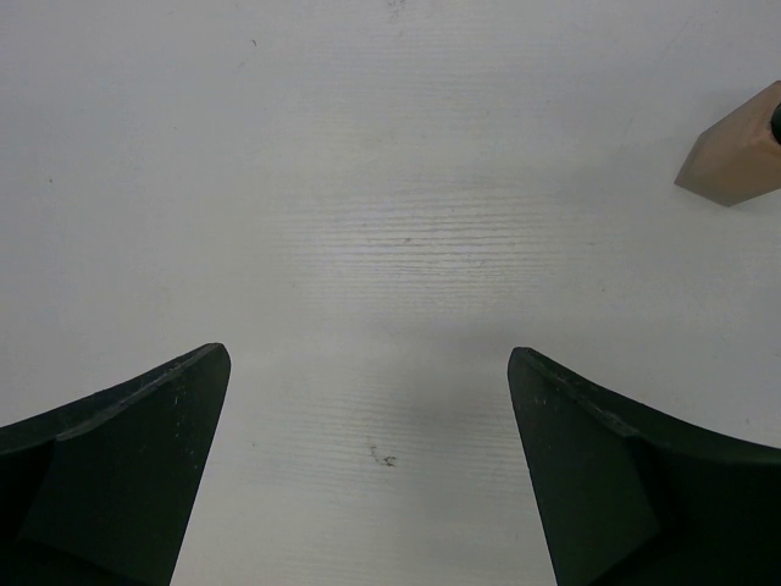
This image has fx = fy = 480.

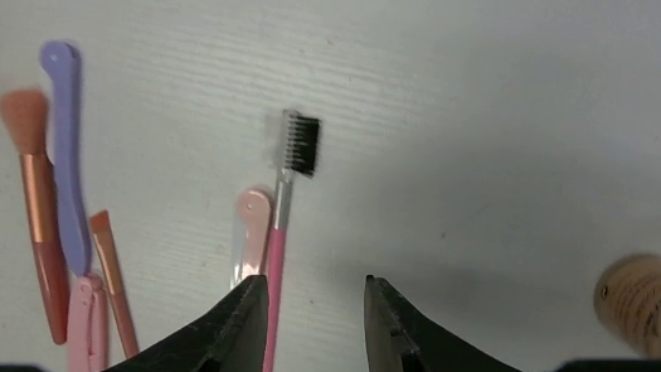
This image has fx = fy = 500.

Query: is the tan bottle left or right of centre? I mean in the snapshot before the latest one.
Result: right
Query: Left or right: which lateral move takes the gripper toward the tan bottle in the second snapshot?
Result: right
